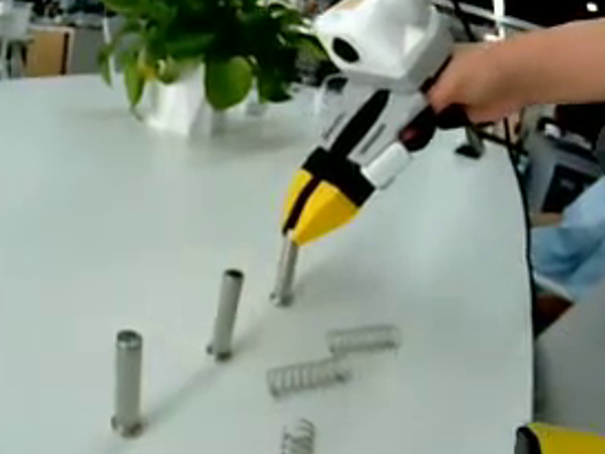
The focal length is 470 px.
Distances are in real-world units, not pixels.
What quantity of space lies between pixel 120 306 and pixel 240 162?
0.406m

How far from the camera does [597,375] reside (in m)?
0.283

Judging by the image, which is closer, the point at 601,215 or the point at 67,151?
the point at 67,151

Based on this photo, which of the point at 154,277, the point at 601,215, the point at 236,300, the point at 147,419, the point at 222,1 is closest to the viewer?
the point at 147,419

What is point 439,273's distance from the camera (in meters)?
0.473

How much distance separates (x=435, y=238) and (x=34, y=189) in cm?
46.7

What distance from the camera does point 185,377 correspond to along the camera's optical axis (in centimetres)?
25.1

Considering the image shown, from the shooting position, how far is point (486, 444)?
0.832ft

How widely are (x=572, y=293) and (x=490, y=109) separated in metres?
0.835

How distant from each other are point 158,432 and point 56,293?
5.39 inches

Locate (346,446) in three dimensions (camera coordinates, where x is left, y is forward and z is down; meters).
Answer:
(-0.027, 0.234, 0.118)

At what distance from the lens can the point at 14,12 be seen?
2.475 metres

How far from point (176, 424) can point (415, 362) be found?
0.579ft

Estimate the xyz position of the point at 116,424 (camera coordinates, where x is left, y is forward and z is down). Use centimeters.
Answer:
(8.8, 20.0, 9.6)

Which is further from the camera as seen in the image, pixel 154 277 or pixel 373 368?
pixel 154 277

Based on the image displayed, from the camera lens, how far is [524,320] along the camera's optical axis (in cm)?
41.8

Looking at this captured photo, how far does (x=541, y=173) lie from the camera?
8.924 ft

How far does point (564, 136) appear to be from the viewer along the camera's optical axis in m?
3.164

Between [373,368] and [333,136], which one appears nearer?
[373,368]

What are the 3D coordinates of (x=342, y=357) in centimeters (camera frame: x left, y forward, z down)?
(-2.8, 30.5, 8.7)

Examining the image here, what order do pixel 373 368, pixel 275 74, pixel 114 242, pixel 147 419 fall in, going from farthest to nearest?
pixel 275 74
pixel 114 242
pixel 373 368
pixel 147 419

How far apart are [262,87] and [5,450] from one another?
70.1cm

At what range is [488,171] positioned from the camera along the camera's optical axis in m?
1.112
